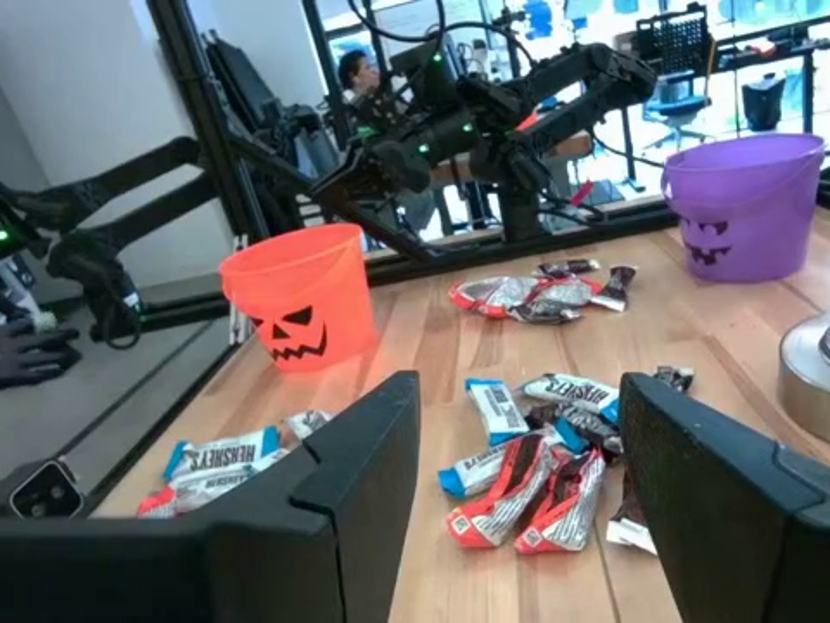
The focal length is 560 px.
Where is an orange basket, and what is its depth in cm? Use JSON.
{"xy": [294, 279], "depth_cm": 51.9}
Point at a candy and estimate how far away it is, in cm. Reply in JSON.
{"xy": [559, 528], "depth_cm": 29.1}
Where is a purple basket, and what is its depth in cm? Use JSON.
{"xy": [739, 184], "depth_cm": 49.1}
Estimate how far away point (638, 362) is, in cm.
44.7
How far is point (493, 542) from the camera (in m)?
0.30
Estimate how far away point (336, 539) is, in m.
0.06
